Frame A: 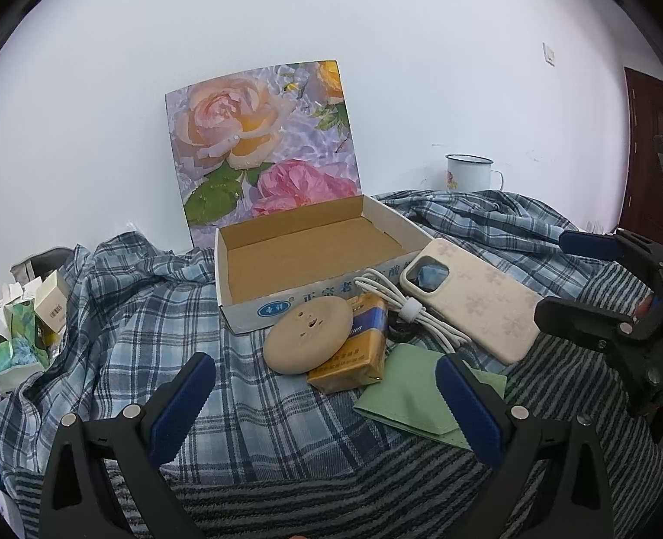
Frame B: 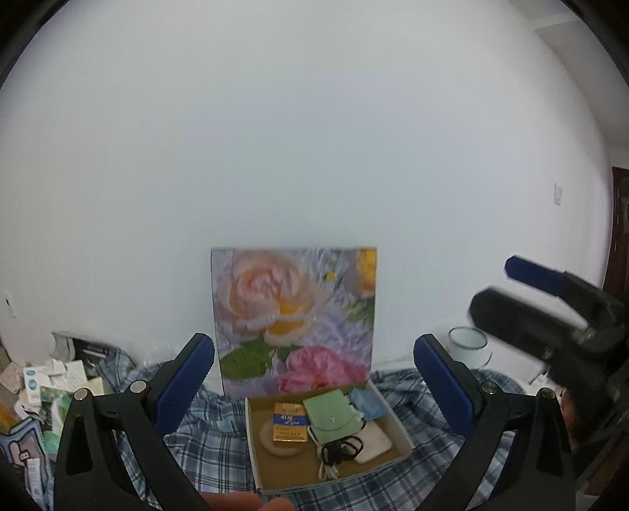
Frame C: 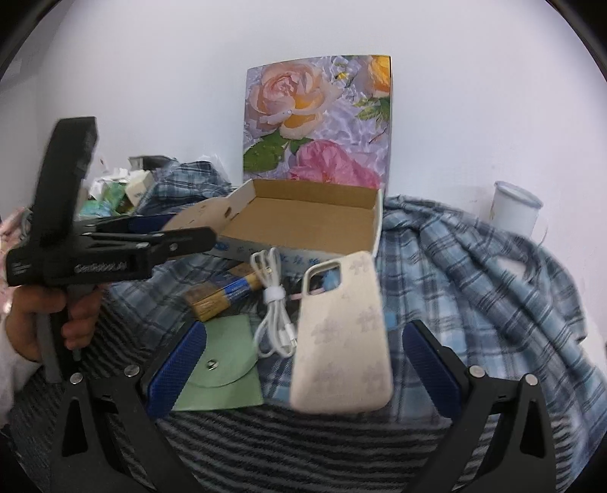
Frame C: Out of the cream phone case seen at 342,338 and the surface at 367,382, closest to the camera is the surface at 367,382.
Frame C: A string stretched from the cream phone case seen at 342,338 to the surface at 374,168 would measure 33.2 cm.
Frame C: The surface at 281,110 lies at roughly 41.8 cm from the camera.
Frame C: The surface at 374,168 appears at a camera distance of 39.2 cm.
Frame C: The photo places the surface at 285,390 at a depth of 15.8 cm.
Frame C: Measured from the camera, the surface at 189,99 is 48.4 cm away.
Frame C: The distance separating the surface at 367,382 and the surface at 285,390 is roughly 6.6 cm.
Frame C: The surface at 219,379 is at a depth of 15.6 cm.
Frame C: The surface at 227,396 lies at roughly 14.4 cm from the camera.
